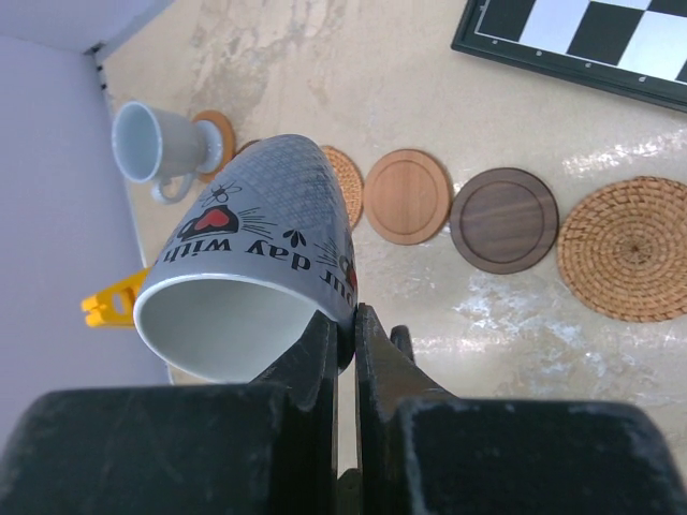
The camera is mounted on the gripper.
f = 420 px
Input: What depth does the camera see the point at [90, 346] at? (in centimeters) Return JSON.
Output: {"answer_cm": 62.7}
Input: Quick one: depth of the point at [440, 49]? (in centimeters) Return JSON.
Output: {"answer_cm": 36.7}
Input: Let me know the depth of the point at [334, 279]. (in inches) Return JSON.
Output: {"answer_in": 5.0}
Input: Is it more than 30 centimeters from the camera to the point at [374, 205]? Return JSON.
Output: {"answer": true}
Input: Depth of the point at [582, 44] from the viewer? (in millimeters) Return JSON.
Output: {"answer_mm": 294}
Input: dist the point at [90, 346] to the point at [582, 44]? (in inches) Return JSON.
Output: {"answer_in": 27.7}
